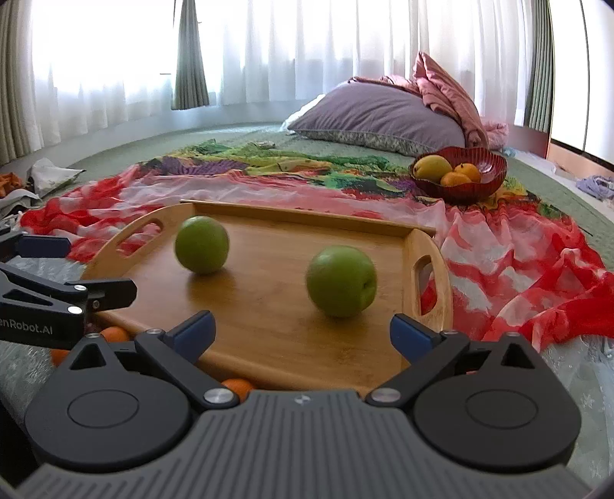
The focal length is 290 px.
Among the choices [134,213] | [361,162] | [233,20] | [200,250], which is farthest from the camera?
[233,20]

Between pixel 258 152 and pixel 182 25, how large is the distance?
4.402 feet

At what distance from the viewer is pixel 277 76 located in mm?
1534

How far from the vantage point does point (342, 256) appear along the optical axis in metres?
0.219

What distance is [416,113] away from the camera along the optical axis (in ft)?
2.798

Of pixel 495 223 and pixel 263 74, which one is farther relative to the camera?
pixel 263 74

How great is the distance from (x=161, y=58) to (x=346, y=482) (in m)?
2.044

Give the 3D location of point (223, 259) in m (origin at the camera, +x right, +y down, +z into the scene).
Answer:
(-0.083, 0.014, 0.282)

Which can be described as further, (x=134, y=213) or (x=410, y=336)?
(x=134, y=213)

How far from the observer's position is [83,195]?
0.502 metres

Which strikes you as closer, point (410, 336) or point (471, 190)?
point (410, 336)

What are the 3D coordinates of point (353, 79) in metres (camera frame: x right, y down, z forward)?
(0.204, -0.702, 1.061)

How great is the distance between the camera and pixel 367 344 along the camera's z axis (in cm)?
20.8

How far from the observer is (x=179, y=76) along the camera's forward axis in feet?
4.665

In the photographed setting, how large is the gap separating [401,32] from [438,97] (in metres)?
0.715

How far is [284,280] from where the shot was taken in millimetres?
279

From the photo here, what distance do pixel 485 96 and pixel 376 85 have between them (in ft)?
2.687

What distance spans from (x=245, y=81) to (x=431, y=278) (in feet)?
5.841

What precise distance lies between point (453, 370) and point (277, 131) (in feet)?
4.557

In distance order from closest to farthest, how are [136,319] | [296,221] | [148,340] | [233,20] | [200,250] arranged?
[148,340], [136,319], [200,250], [296,221], [233,20]

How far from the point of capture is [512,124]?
4.139 ft

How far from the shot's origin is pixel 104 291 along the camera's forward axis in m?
0.155

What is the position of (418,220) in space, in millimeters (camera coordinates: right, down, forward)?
(173, -38, 411)
